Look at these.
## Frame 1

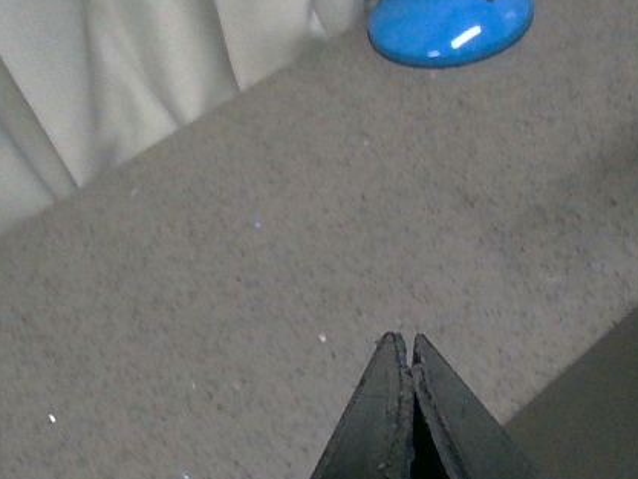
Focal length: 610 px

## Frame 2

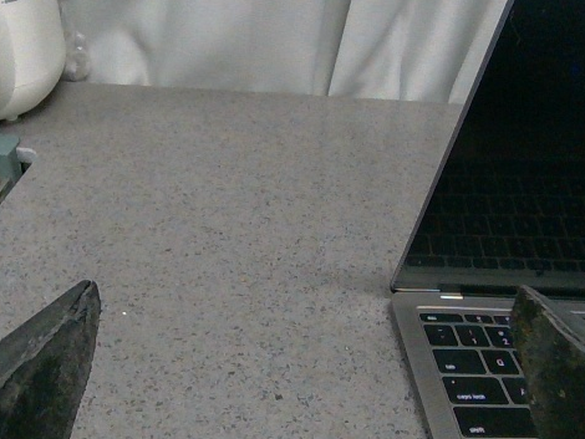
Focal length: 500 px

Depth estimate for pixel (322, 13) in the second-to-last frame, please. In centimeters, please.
55.7
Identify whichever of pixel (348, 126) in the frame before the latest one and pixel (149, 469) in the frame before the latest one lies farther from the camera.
pixel (348, 126) in the frame before the latest one
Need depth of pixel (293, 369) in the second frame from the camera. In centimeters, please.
28.6
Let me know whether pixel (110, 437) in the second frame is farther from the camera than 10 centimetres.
yes
